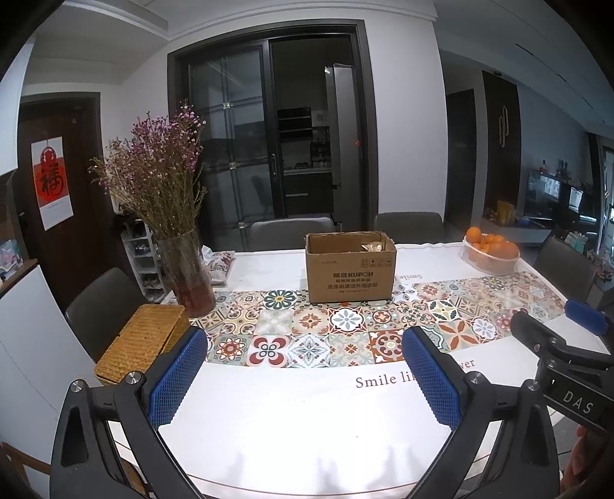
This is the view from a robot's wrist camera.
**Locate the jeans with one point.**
can't see any jeans

**Point to a brown cardboard box.**
(x=350, y=270)

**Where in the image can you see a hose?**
not found

**Along the viewing direction, how far away is the table @ (x=307, y=414)? Roughly is fine. Write numbers in words.**
thirty-six centimetres

**Say the depth of the woven box. Roughly is fine. Write numbers in words.**
forty centimetres

